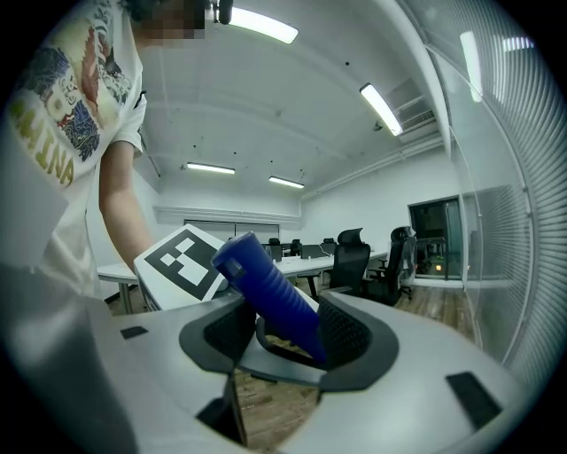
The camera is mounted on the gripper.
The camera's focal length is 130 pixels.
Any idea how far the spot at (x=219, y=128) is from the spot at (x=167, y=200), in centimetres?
308.4 centimetres
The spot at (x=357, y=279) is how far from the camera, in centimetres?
108.5 centimetres
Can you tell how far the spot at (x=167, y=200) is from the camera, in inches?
144.0 inches
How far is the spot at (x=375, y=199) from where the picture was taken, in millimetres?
3317 millimetres
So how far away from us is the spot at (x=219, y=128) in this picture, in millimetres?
2539 millimetres
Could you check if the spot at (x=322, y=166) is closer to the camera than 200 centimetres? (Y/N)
N
